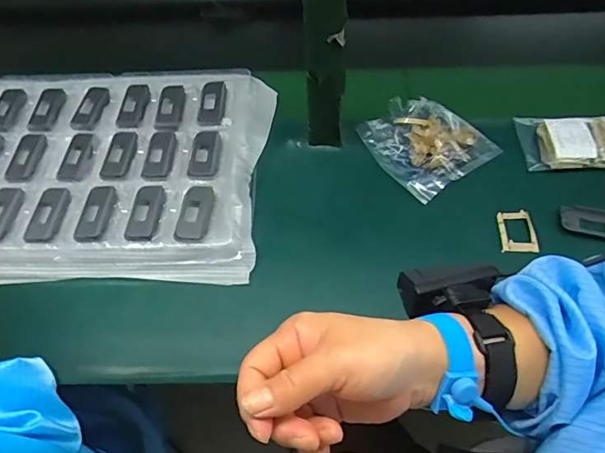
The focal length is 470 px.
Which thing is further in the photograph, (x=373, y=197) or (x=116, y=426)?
(x=116, y=426)

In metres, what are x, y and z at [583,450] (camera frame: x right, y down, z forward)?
(0.166, 0.132, 0.278)

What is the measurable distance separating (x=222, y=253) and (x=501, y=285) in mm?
296

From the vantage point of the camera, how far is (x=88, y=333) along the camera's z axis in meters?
0.501

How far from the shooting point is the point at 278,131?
0.642 m

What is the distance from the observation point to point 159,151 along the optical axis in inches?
23.85

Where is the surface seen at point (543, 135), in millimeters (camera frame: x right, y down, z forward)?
(319, -121, 621)

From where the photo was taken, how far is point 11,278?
533 mm

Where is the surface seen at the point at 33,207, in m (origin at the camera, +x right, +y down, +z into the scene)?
(-0.319, -0.022, 0.555)

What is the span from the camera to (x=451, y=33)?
0.853m

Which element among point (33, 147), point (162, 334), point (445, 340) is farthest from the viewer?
point (33, 147)

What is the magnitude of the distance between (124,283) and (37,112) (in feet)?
0.998

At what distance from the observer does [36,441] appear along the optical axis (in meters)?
0.421

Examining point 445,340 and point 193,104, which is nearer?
point 445,340

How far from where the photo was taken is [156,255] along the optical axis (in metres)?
0.522

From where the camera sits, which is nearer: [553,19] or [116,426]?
[116,426]

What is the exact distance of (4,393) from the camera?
16.64 inches

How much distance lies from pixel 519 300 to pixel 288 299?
0.265 m

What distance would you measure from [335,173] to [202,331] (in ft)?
0.855

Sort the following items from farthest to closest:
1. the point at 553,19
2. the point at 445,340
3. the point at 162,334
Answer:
1. the point at 553,19
2. the point at 162,334
3. the point at 445,340

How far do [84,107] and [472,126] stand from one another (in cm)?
53.8

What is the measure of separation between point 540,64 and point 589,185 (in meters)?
0.265

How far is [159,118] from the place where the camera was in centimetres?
63.1
